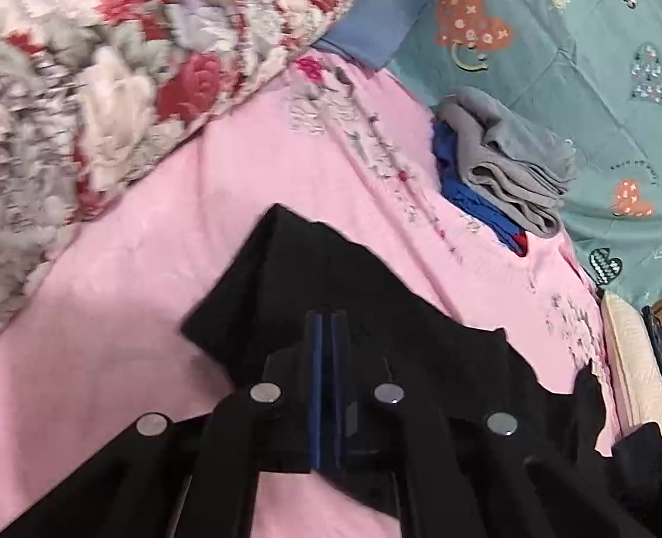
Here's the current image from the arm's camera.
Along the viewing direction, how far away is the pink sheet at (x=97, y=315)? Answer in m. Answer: approx. 0.160 m
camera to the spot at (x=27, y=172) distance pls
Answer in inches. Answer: approx. 4.0 in
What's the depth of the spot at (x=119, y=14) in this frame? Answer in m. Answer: approx. 0.128 m
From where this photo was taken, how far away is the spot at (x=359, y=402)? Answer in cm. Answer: approx. 8.6 cm
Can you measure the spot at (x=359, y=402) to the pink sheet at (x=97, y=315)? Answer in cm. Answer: approx. 14.6 cm
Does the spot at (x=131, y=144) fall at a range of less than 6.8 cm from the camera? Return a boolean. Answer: false
